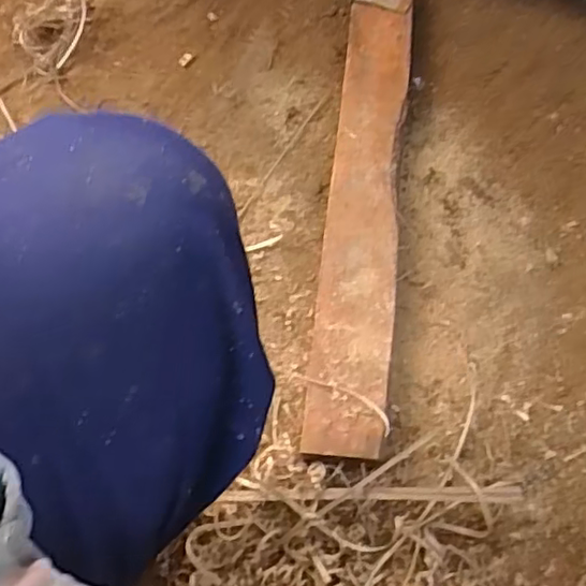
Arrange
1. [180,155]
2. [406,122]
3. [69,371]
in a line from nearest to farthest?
[69,371], [180,155], [406,122]

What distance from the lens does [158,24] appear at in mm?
950

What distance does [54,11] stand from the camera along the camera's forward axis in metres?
0.917

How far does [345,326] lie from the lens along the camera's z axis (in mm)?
732

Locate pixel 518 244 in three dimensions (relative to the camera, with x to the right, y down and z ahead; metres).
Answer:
(0.273, -0.059, 0.817)

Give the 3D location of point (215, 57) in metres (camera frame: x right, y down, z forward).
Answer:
(-0.107, -0.323, 0.938)

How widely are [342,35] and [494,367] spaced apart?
51.7 centimetres

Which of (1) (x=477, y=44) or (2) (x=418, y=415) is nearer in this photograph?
(2) (x=418, y=415)

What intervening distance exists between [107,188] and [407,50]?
2.284 feet

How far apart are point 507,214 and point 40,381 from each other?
68.2 centimetres

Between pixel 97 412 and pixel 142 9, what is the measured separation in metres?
0.816

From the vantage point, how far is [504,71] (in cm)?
94.2

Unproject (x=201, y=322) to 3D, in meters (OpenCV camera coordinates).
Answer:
(-0.042, 0.014, 0.315)

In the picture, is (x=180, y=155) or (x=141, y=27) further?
(x=141, y=27)

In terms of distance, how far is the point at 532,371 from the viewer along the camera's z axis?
737 mm

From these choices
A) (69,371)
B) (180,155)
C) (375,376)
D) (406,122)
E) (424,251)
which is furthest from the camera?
(406,122)

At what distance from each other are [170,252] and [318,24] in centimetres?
76.9

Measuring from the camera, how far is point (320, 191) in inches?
33.37

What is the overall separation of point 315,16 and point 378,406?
0.593m

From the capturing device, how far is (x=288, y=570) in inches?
25.58

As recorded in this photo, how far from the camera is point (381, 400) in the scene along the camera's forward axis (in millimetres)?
693

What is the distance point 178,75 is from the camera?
92.1 cm

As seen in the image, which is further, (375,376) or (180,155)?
(375,376)
